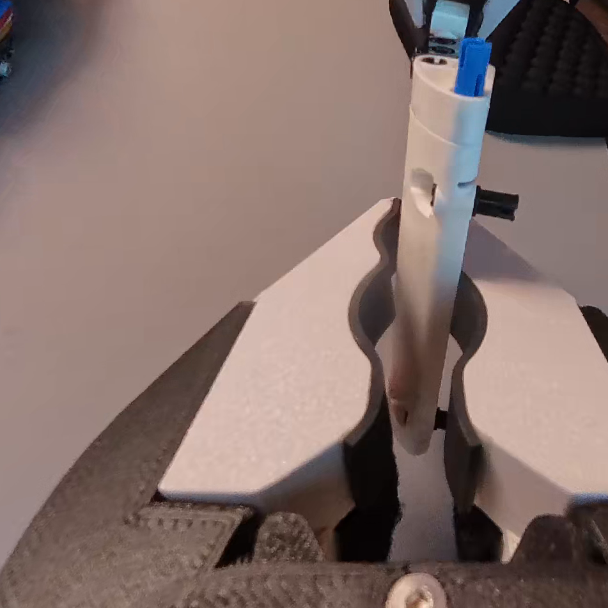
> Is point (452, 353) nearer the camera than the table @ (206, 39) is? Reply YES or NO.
YES
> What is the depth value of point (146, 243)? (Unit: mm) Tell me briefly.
The depth is 195 mm.
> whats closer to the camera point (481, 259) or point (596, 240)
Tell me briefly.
Point (481, 259), by the look of it.
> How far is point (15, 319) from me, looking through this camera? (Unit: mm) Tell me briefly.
I'd say 176 mm.
